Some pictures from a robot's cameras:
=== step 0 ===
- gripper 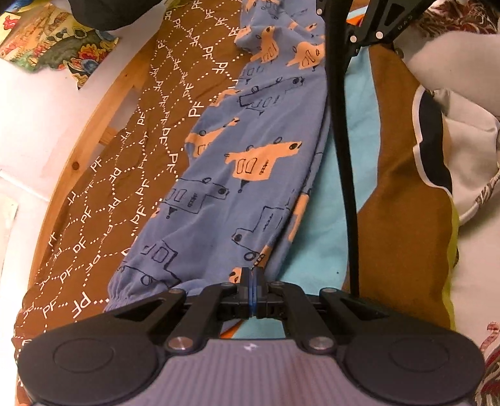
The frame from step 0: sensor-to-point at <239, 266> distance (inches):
6.8
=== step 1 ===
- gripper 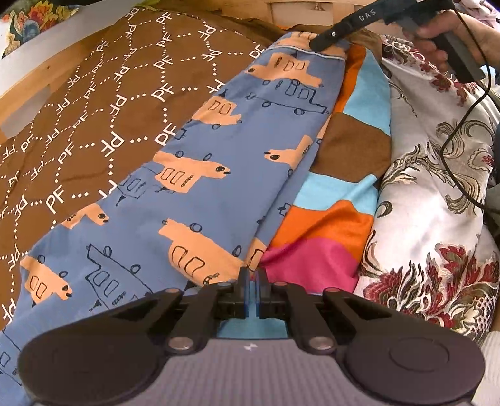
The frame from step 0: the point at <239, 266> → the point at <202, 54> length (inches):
17.2
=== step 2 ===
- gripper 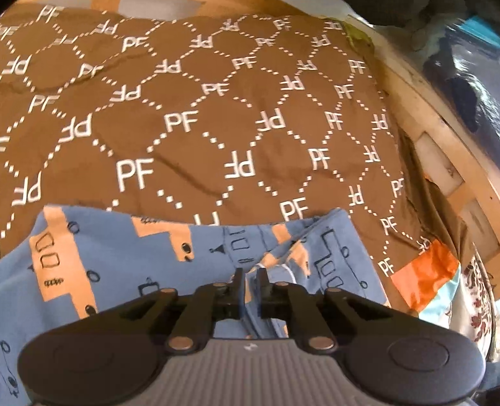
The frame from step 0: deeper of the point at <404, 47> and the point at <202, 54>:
point at <202, 54>
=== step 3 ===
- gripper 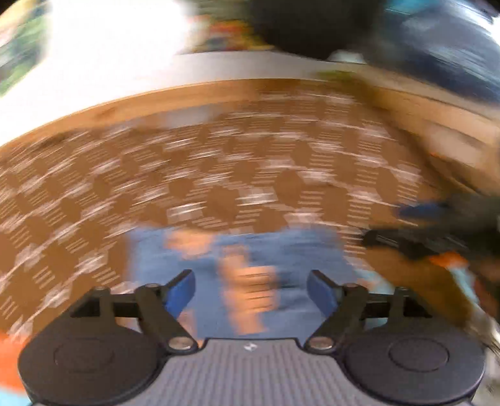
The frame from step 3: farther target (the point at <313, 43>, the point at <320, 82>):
point at <320, 82>
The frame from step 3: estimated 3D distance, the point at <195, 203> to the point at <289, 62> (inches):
21.6
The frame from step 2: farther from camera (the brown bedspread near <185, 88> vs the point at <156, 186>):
brown bedspread near <185, 88>
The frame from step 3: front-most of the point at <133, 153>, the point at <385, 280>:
point at <385, 280>
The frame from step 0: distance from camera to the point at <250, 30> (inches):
13.2
